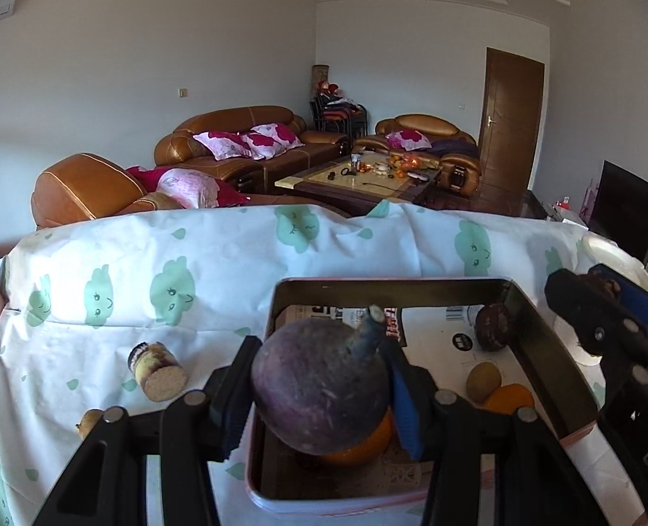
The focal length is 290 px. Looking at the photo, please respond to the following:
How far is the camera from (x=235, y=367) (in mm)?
89

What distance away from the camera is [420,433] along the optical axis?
0.212ft

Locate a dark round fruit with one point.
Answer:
[492,327]

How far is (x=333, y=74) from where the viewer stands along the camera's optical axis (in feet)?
12.386

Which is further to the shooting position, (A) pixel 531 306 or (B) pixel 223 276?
(B) pixel 223 276

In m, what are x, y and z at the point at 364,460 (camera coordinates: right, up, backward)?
(0.020, -0.095, -0.114)

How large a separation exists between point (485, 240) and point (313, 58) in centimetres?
471.3

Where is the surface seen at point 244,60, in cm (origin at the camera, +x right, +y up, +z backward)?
(-90.6, 235.9, -263.6)

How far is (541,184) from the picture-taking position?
3.004 m

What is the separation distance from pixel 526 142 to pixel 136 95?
472.1 cm

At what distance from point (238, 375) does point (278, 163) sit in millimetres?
2423

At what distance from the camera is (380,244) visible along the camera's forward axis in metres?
0.242

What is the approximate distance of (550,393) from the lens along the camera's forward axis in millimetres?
146

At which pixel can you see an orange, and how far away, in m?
(356, 454), 0.112 m

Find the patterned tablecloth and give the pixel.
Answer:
[141, 240]

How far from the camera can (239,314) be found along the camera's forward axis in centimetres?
23.1

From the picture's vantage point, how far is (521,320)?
0.193 metres

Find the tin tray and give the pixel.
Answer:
[539,325]

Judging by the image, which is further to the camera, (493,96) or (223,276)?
(493,96)

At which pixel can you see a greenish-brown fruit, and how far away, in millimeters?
(483, 376), 157 millimeters

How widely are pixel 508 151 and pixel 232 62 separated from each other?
382.6 cm

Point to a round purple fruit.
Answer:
(319, 395)

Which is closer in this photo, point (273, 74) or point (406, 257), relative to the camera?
point (406, 257)
